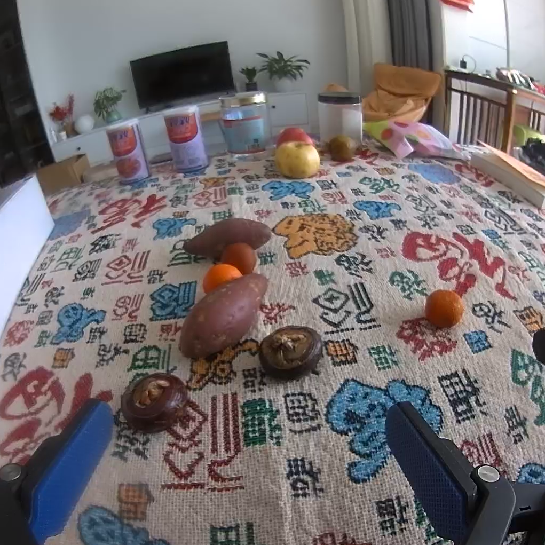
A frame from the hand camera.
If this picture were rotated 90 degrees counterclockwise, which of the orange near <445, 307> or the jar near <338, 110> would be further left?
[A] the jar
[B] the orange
A
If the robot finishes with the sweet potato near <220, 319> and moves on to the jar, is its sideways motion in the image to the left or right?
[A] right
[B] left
A
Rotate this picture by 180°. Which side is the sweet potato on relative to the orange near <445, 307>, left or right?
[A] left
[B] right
B
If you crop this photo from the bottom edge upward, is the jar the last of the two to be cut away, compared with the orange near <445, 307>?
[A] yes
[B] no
A
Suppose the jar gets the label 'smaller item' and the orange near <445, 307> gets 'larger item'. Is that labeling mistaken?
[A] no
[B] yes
B
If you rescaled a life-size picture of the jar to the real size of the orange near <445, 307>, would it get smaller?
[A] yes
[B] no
A
